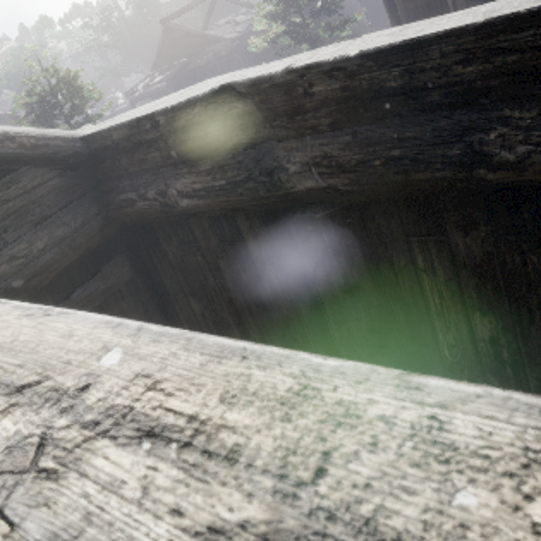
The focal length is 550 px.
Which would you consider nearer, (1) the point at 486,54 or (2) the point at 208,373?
(2) the point at 208,373

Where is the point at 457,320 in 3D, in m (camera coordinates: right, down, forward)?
(1.09, 0.26, 3.35)

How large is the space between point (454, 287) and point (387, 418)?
8.76 feet

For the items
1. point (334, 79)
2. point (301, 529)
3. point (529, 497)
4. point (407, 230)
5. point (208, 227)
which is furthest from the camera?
point (208, 227)

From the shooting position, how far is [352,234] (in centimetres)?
328

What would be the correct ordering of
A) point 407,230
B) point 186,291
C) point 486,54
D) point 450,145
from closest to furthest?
point 486,54 < point 450,145 < point 407,230 < point 186,291

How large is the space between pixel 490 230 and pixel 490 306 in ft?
1.70

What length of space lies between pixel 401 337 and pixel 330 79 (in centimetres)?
181

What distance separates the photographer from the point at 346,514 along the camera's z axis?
601 mm

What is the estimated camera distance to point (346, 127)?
275 centimetres

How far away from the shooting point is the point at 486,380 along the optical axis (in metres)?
3.54

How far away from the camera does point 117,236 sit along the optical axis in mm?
4602

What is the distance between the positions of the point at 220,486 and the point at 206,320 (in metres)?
4.19

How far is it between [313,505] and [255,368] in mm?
268

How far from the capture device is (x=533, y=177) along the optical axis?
2368 mm

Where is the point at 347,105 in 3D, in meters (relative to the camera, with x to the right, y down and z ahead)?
(0.39, -0.83, 2.67)

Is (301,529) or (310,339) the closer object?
(301,529)

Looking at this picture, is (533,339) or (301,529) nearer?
(301,529)

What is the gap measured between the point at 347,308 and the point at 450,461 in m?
2.96

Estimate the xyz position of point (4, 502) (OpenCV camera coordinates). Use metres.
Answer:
(-0.36, 0.31, 0.79)

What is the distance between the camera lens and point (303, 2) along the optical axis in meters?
22.5

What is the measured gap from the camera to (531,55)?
2099mm

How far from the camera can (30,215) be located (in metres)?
3.83
